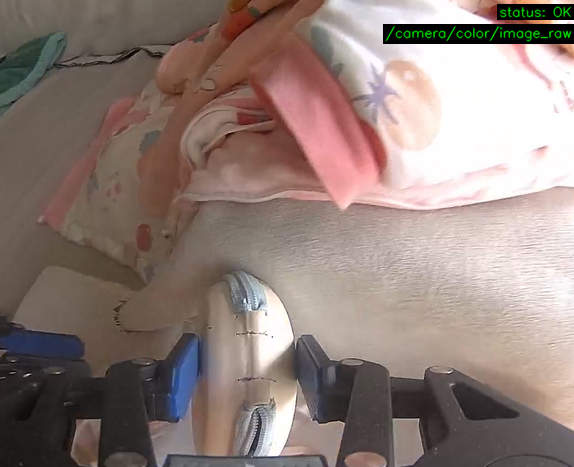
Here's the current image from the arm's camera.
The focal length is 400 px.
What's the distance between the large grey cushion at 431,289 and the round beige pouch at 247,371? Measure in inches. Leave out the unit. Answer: 3.9
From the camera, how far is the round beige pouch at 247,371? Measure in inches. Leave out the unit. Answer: 4.6
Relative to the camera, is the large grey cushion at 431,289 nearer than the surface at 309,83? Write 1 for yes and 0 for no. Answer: 0
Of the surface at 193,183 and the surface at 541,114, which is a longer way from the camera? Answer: surface at 193,183
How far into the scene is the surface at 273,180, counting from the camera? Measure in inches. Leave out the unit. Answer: 7.7
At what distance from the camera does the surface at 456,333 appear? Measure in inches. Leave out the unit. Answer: 7.3
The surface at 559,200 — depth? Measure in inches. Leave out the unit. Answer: 6.9
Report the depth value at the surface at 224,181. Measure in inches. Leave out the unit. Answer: 8.2
